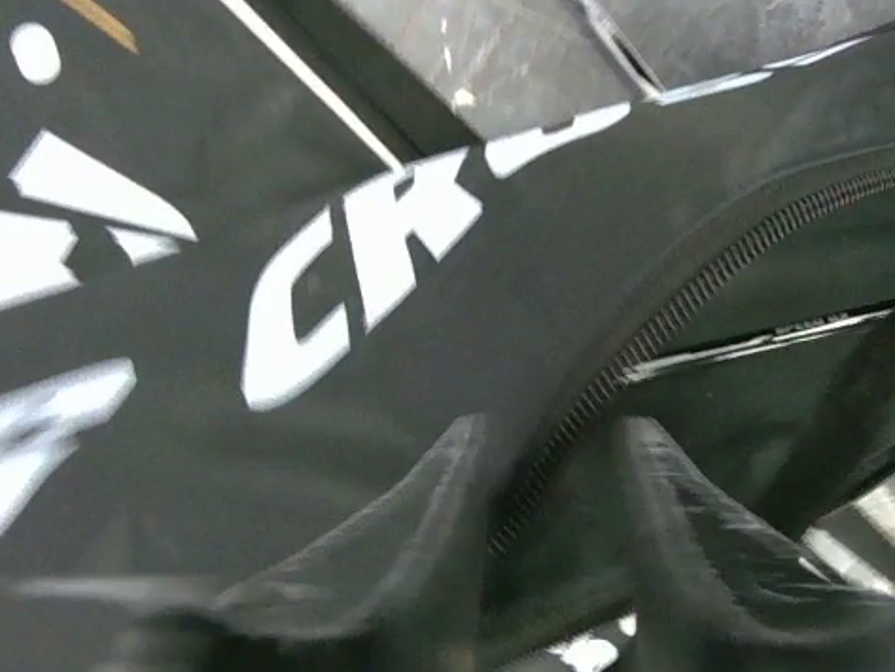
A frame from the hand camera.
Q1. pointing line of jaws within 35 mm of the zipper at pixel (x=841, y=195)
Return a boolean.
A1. false

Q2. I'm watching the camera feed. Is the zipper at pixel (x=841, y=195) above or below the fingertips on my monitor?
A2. above

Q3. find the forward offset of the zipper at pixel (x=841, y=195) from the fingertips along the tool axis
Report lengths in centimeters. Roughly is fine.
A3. 7 cm

